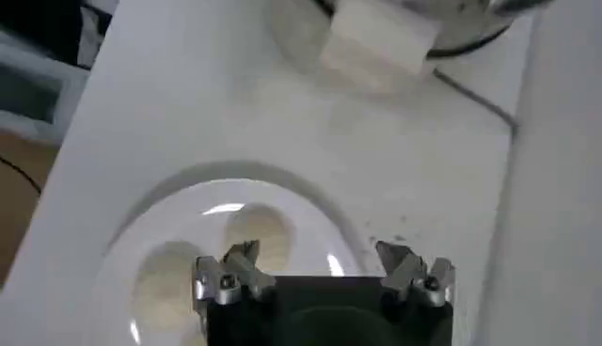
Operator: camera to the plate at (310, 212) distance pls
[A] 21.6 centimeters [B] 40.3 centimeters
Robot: B
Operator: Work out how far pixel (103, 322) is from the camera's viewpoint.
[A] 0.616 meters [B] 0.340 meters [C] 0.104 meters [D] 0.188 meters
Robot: B
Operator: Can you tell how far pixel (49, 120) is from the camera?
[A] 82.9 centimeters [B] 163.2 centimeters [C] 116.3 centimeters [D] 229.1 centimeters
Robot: A
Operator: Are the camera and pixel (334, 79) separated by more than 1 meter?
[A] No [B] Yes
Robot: A
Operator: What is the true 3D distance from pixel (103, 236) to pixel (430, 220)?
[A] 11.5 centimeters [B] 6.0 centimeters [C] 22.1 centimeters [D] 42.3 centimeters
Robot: D
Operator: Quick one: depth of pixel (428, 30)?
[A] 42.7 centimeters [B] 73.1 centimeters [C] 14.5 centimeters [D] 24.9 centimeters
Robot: D
